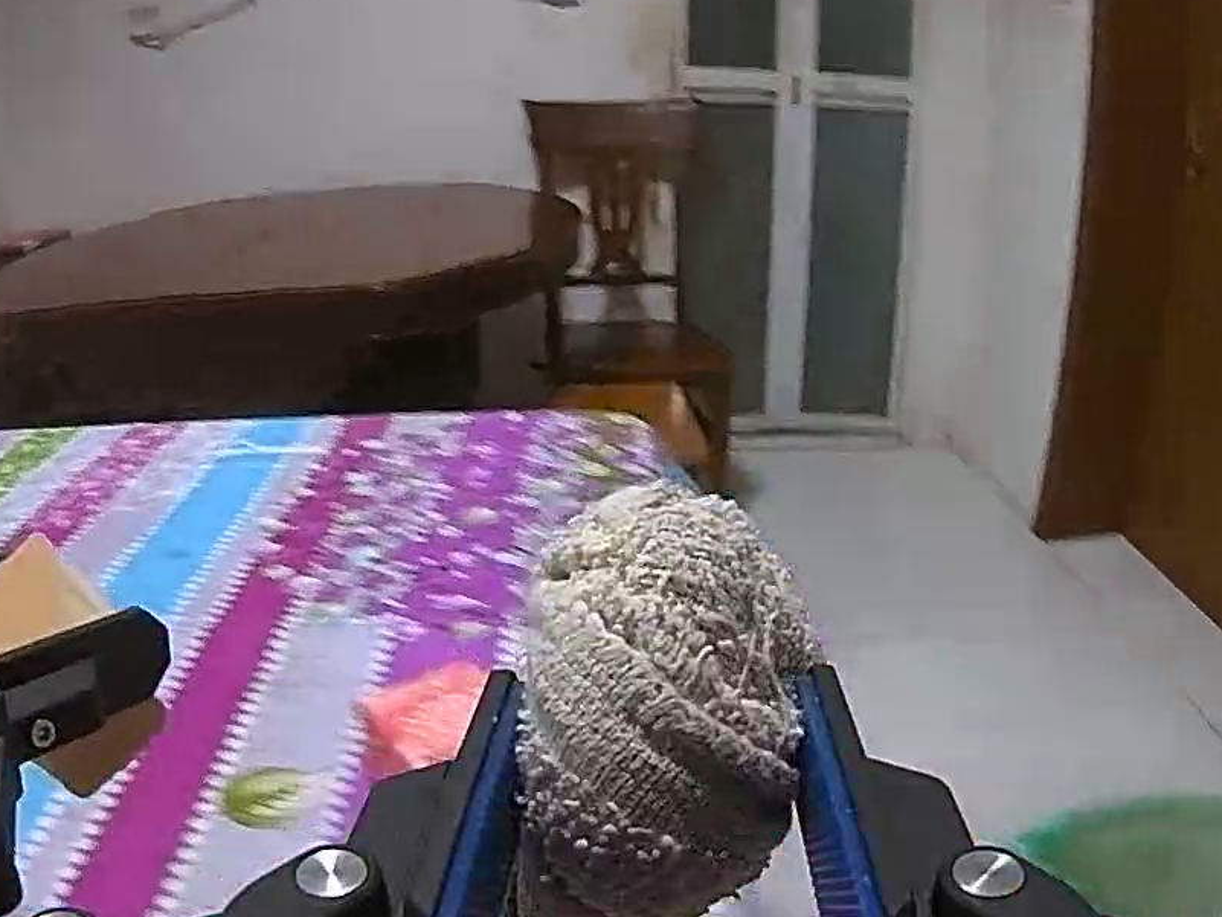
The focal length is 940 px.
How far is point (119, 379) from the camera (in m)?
1.205
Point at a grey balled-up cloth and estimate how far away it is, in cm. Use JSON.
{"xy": [665, 624], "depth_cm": 10.7}
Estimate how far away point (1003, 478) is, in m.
2.345
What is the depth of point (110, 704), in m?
0.152
